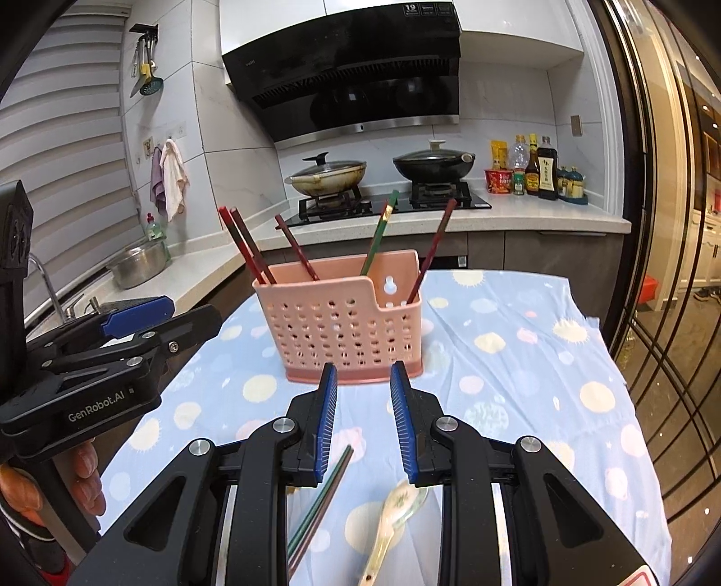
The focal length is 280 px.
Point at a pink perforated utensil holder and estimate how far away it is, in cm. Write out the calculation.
Position in the image: (349, 320)
Opposite edges: (270, 328), (420, 313)
Span in the image = sqrt((420 - 270)^2 + (328 - 313)^2) = 151 px
True span ≈ 17.6 cm
Distance from the camera = focal length * true span / span in the image = 280 * 17.6 / 151 = 32.6 cm
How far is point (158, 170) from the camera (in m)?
0.74
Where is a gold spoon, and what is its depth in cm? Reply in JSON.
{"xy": [404, 499], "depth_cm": 19.6}
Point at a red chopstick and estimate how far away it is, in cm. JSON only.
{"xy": [451, 202], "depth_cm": 29.0}
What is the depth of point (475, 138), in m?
1.07
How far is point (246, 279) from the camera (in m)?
0.83
